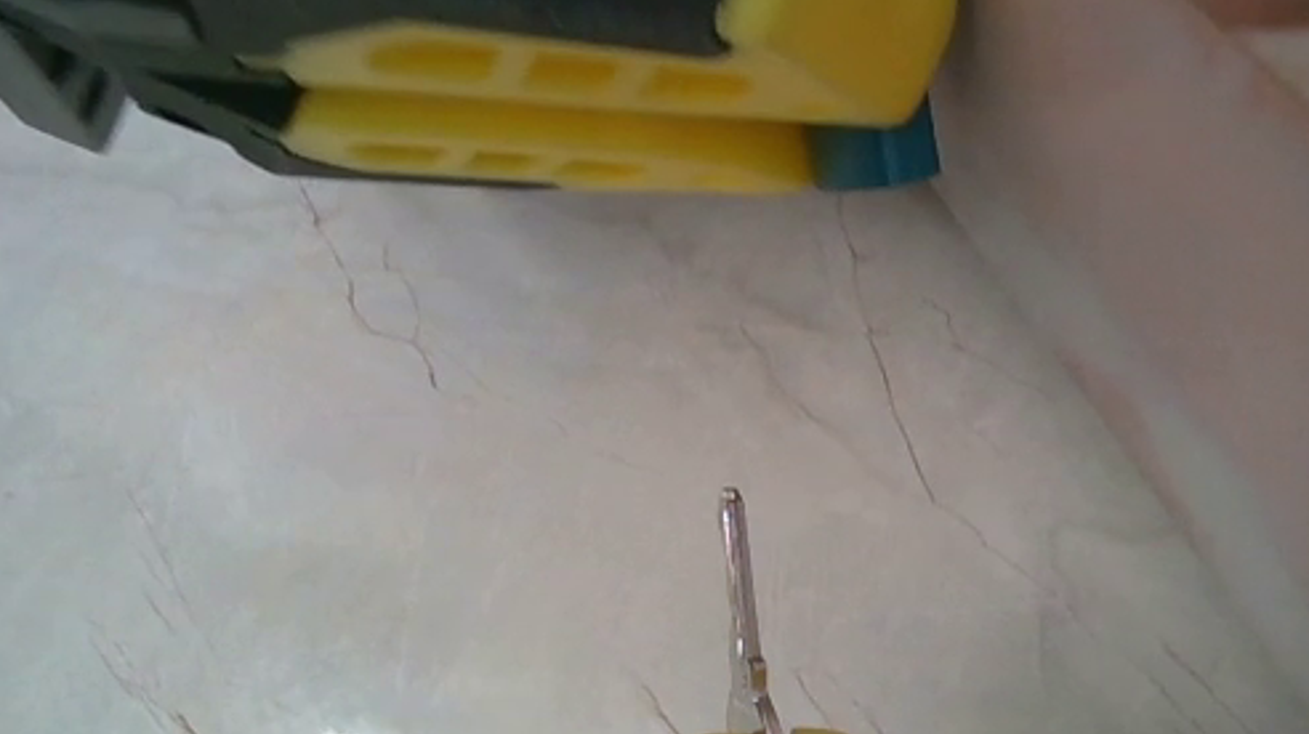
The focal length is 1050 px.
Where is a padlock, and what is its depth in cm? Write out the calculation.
Position in the image: (876, 155)
Endpoints: (819, 163), (934, 140)
Span in the image = sqrt((934 - 819)^2 + (163 - 140)^2) = 117 px
Real span: about 1.3 cm
Depth = focal length * real span / span in the image = 1050 * 1.3 / 117 = 11.7 cm
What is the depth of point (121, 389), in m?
0.20
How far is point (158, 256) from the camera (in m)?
0.21
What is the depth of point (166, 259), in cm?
21.3
